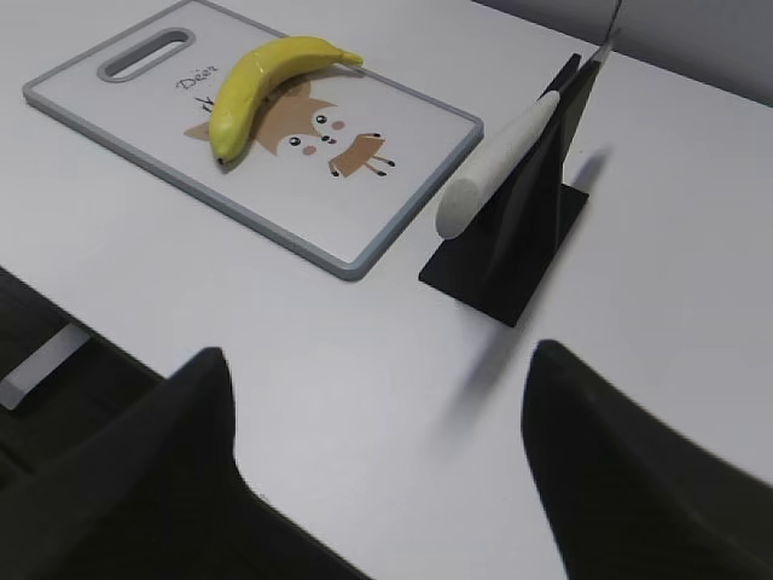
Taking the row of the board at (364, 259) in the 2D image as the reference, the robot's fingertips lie below it.
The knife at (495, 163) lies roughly 20.4 centimetres from the fingertips.
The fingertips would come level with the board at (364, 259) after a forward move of 29.7 centimetres.
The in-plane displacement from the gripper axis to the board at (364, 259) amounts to 0.9 centimetres to the left and 10.0 centimetres down.
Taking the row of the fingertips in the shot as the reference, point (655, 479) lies below it.
